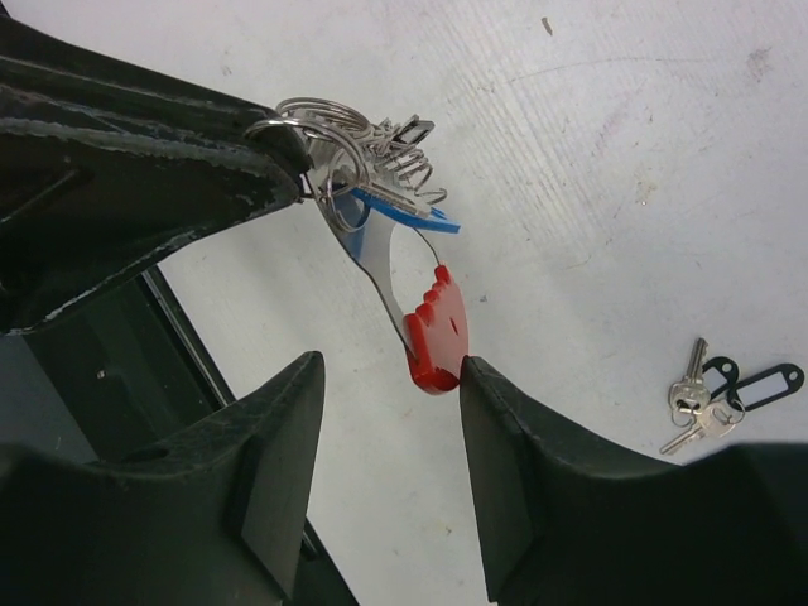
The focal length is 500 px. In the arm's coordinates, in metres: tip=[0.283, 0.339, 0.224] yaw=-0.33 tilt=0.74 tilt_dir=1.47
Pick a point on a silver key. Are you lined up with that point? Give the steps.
Silver key: pixel (688, 397)
Where the gripper would land if lowered vertically: (457, 281)
Error right in the image ≈ 0.161 m
Error up in the image ≈ -0.074 m
Image right, in the arm's axes = (cos(yaw), sin(yaw)) = (cos(-0.33), sin(-0.33)) = (0.946, -0.324)
Image up, in the arm's axes = (-sin(yaw), cos(yaw)) = (0.324, 0.946)
Move = error right × image right + error up × image up = 0.161 × (0.946, -0.324) + (-0.074) × (0.324, 0.946) = (0.128, -0.122) m
Goal = tip + move = (0.283, 0.339) + (0.128, -0.122) = (0.411, 0.217) m
Length of the move = √(0.128² + (-0.122)²) = 0.177 m
Lined up (within 0.02 m)? 0.177 ≥ 0.02, so no
